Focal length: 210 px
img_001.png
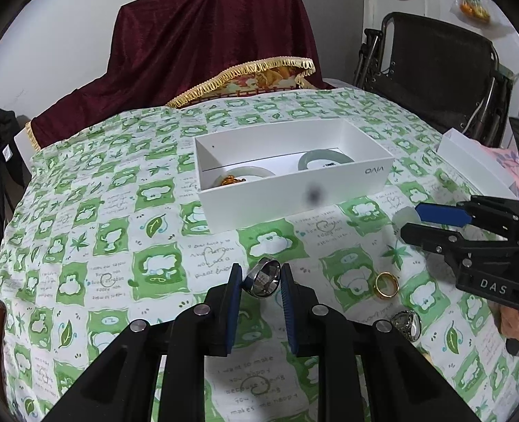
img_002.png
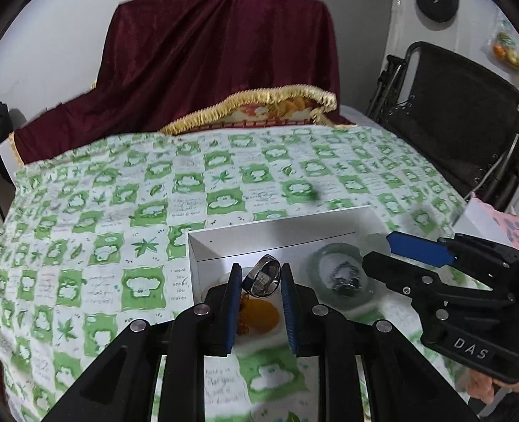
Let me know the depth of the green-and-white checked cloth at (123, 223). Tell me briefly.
The green-and-white checked cloth at (123, 223) sits about 0.206m away.
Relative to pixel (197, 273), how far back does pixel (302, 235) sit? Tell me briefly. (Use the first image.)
About 0.023m.
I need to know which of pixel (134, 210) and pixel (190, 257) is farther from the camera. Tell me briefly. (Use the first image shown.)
It would be pixel (134, 210).
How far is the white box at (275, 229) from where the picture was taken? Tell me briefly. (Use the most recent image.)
Roughly 0.183m from the viewpoint.
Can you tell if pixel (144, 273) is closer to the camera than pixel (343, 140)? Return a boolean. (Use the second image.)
True
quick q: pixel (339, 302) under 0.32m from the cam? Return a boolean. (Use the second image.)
True
